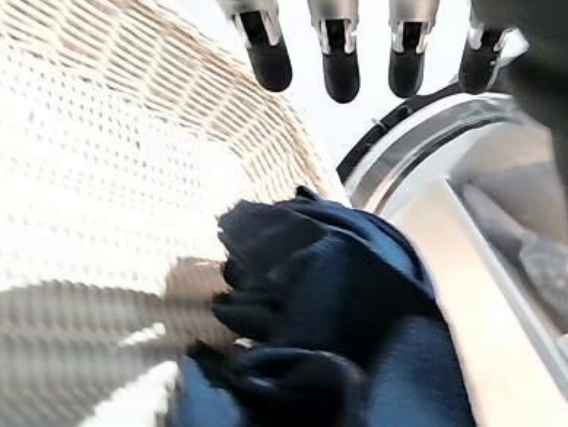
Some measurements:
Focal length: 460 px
Please determine whether the point at 319,375 is closer to the camera than the point at 139,138.
1. No
2. Yes
Answer: 2. Yes
Which is closer: the point at 43,259, the point at 203,92?
1. the point at 43,259
2. the point at 203,92
Answer: 1. the point at 43,259
the point at 133,261 or the point at 552,59 nearer to camera
1. the point at 552,59
2. the point at 133,261
Answer: 1. the point at 552,59
Find the depth of the point at 567,67.
1. 0.108 m
2. 0.057 m
Answer: 2. 0.057 m
Distance from the point at 43,259 to the point at 203,92?
1. 0.351 m
2. 0.169 m
3. 0.081 m
4. 0.728 m
Answer: 2. 0.169 m
Please give distance of the point at 133,261 from the point at 319,375.
1. 0.092 m
2. 0.064 m
3. 0.131 m
Answer: 3. 0.131 m
